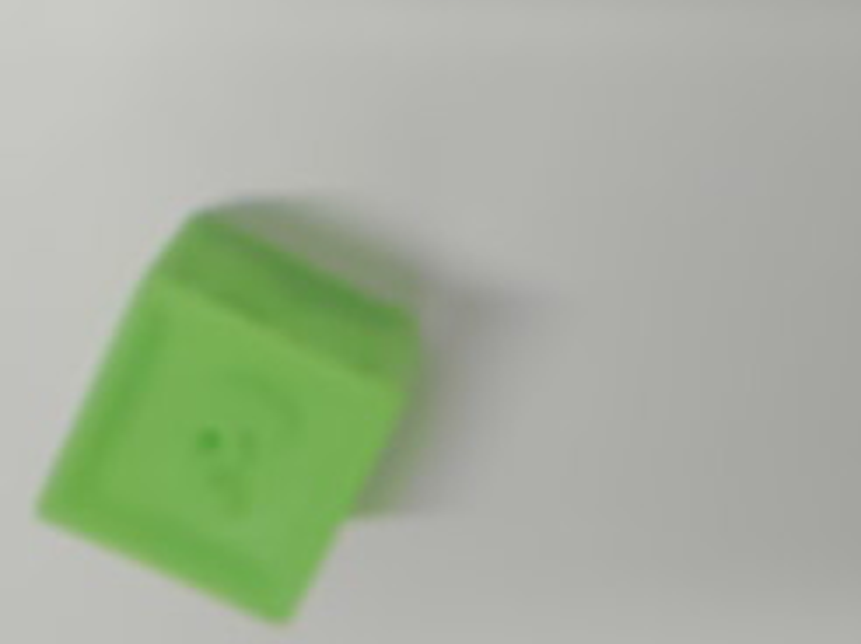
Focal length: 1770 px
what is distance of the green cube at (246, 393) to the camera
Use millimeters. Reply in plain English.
Seen from the camera, the green cube at (246, 393) lies at a depth of 337 millimeters.
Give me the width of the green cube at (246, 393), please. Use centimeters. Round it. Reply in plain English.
The green cube at (246, 393) is roughly 5 centimeters across.
